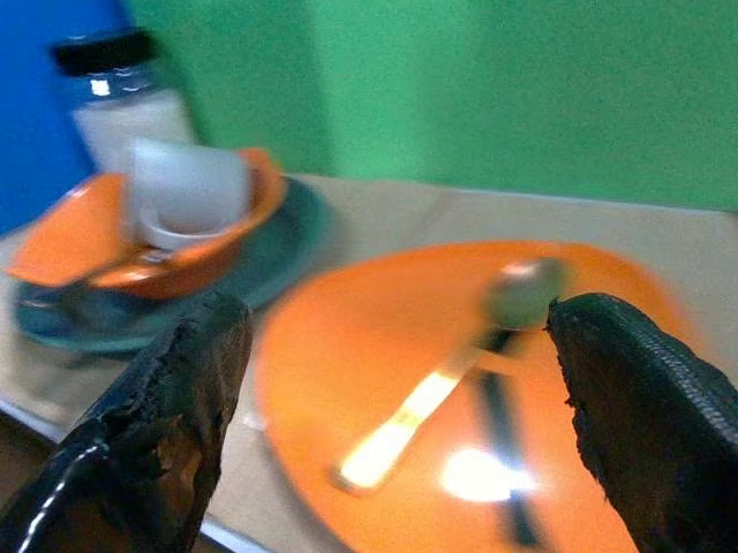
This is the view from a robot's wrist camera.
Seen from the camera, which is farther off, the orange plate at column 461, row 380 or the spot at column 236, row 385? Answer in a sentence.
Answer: The orange plate at column 461, row 380, it's more distant.
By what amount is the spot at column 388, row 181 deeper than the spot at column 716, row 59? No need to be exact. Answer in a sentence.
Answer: I'd say 167 millimetres.
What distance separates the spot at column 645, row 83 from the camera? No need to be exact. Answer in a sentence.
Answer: The depth is 307 millimetres.
